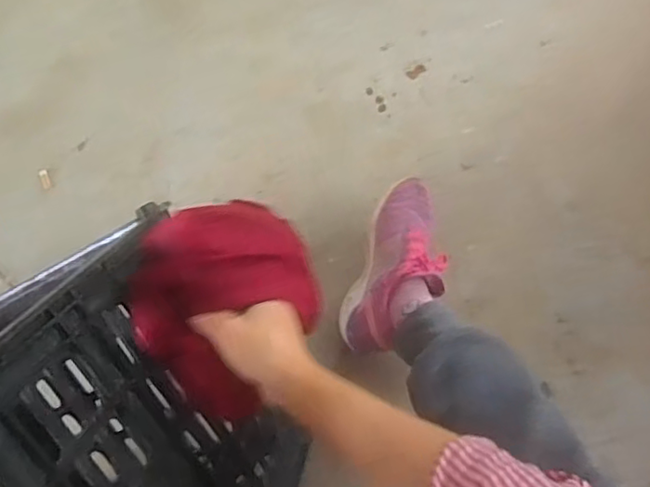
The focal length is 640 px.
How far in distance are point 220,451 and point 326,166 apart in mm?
542

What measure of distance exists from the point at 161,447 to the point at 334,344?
1.270ft

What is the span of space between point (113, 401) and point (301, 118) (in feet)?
2.154

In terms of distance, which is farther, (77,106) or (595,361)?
(77,106)

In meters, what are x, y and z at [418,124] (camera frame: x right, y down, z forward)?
(0.149, -0.189, 1.007)

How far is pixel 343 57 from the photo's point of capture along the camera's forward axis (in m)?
1.084

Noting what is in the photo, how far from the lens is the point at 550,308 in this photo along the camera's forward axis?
86.0 centimetres

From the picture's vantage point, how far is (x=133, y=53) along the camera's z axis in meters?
1.102

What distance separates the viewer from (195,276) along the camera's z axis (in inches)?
18.80

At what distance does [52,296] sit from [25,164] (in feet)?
2.201

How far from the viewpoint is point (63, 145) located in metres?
1.033

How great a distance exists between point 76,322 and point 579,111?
2.764 feet

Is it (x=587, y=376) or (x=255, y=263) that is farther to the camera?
(x=587, y=376)

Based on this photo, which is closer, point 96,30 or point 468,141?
point 468,141

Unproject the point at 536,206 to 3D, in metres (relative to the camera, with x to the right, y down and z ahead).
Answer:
(0.311, -0.054, 0.937)

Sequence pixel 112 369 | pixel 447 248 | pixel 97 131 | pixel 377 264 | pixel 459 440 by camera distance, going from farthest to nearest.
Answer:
pixel 97 131
pixel 447 248
pixel 377 264
pixel 112 369
pixel 459 440

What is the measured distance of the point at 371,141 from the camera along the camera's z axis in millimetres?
993

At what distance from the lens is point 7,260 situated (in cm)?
95.7

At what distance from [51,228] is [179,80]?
0.326 metres

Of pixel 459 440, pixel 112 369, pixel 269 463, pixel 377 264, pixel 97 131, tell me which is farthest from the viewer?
pixel 97 131

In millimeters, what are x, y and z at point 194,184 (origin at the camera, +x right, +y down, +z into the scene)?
(-200, -91, 978)

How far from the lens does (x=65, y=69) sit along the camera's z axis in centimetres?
110.1

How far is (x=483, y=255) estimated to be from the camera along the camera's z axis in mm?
899
